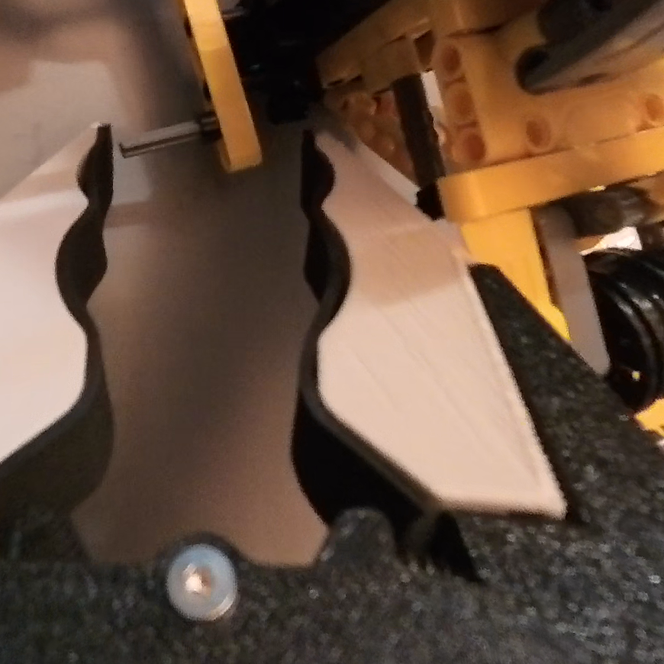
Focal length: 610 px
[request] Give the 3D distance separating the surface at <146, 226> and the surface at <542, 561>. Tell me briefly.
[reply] About 114 mm.
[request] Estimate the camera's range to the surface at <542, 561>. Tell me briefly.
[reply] It's roughly 69 mm from the lens.
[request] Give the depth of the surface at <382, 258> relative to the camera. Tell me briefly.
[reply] About 97 mm from the camera.
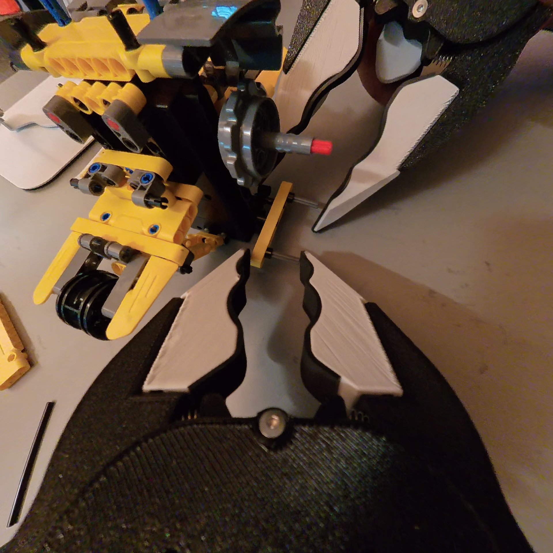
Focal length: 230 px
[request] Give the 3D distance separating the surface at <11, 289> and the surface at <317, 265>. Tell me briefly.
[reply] About 267 mm.
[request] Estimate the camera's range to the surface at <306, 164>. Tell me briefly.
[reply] It's roughly 206 mm from the lens.
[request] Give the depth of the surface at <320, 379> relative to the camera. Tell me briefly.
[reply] About 70 mm from the camera.
